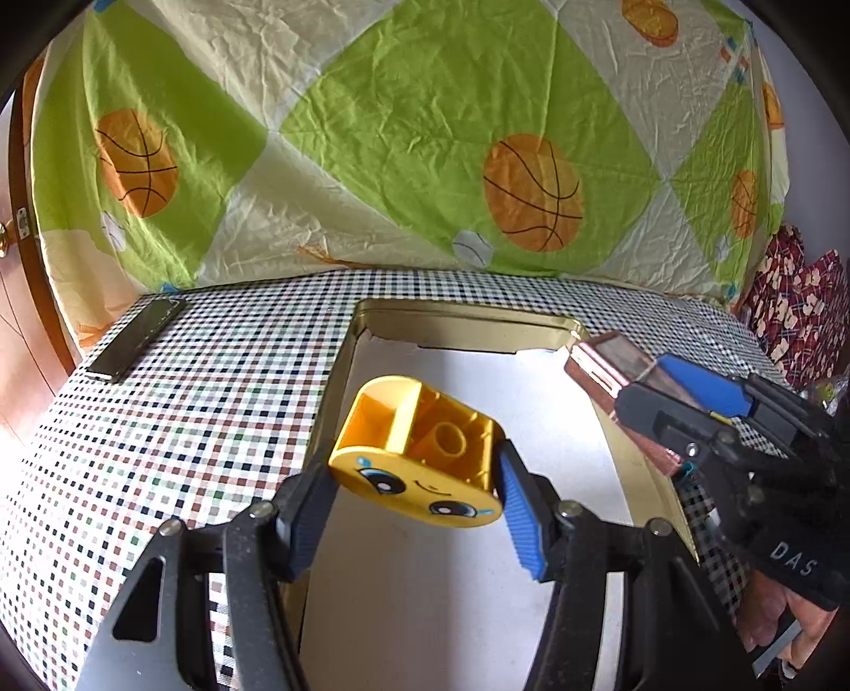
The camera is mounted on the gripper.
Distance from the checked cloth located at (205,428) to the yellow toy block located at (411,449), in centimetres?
roughly 19.7 cm
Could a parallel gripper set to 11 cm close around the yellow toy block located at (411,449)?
yep
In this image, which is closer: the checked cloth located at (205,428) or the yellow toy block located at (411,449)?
the yellow toy block
